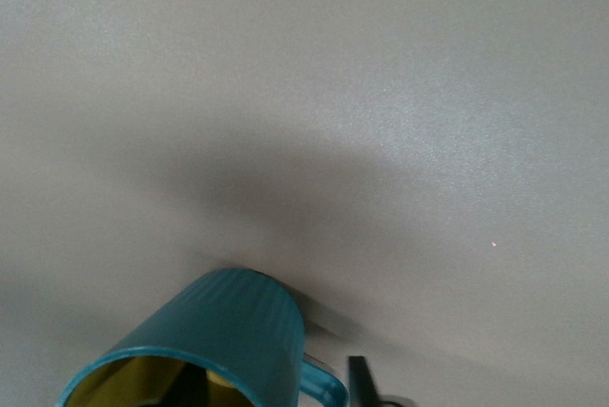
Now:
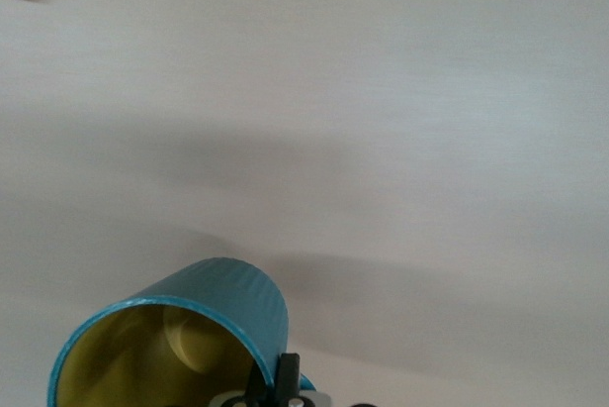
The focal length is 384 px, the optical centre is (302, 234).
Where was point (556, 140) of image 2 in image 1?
[180, 18]
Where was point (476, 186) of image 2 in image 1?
[86, 69]
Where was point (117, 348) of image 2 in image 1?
moved
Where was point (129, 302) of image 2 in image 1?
moved
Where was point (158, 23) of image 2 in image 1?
out of view
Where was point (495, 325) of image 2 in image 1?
[117, 266]
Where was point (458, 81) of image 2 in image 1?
out of view
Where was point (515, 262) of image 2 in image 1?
[137, 183]
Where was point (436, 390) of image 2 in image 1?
[52, 343]
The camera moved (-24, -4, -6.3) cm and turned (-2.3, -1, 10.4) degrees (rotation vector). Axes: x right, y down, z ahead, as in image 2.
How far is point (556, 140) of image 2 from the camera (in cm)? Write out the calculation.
In image 1: (180, 18)
Lens distortion: small
Without the rotation = (180, 18) rotated by (2.3, 1, -10.4) degrees = (146, 24)
Disparity in x = 146 - 556 = -410 px
Pixels from centre = 146 - 302 = -156 px
Depth = (focal length * move right - pixels from centre * move ahead) / disparity = (384 * (-24) - (-156) * (-6.3)) / (-410) = (-9216 - 982.8) / (-410) = -10198.8 / (-410) = 24.9 cm
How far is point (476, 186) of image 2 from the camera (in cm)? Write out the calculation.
In image 1: (86, 69)
Lens distortion: small
Without the rotation = (86, 69) rotated by (2.3, 1, -10.4) degrees = (64, 94)
Disparity in x = 64 - 476 = -412 px
Pixels from centre = 64 - 302 = -238 px
Depth = (focal length * move right - pixels from centre * move ahead) / disparity = (384 * (-24) - (-238) * (-6.3)) / (-412) = (-9216 - 1499.4) / (-412) = -10715.4 / (-412) = 26.0 cm
